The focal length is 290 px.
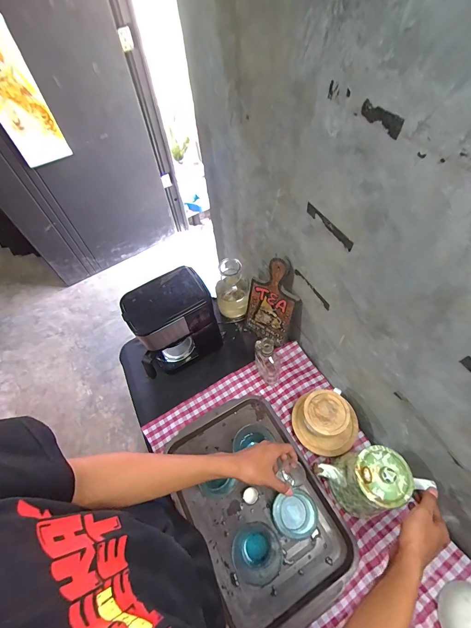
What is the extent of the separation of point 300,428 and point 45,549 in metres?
0.596

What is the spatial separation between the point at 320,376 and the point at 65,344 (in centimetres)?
154.8

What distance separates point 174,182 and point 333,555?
2.038 meters

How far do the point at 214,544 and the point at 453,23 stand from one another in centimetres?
87.2

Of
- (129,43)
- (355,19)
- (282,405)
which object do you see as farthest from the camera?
(129,43)

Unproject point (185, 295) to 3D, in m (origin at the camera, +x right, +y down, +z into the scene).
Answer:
(-0.117, -0.042, 0.685)

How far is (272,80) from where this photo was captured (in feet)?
1.604

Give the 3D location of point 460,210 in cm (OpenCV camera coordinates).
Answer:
(23.8, -11.0, 31.1)

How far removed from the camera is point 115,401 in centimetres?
155.6

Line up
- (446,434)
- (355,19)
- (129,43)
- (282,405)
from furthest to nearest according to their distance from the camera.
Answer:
1. (129,43)
2. (282,405)
3. (446,434)
4. (355,19)

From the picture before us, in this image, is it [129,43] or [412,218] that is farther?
[129,43]

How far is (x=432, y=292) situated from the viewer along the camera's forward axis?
0.391 meters

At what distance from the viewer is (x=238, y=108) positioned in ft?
2.002

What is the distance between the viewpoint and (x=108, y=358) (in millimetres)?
1671

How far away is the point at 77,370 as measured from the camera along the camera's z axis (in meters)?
1.656

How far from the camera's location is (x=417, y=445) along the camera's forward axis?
0.574 m

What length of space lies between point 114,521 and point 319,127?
0.576 m

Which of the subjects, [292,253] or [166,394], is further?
[166,394]

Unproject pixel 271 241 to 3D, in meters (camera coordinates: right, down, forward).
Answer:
(0.089, -0.182, 0.738)

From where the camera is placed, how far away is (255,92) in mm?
537

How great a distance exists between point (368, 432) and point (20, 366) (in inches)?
71.20

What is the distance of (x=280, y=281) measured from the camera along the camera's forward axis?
0.739 metres

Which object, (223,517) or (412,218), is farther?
(223,517)
